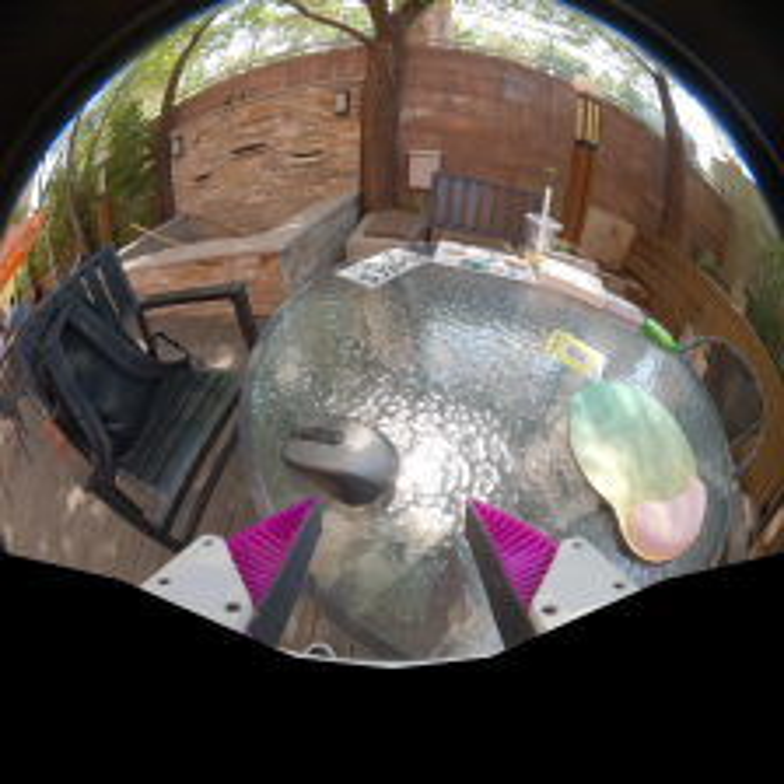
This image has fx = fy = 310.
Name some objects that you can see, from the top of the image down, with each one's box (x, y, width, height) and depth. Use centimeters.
- wooden bench: [416, 172, 126, 76], 109.7 cm
- clear plastic cup: [525, 214, 39, 38], 55.1 cm
- yellow rectangular object: [546, 329, 60, 53], 38.0 cm
- gray computer mouse: [284, 416, 115, 88], 21.2 cm

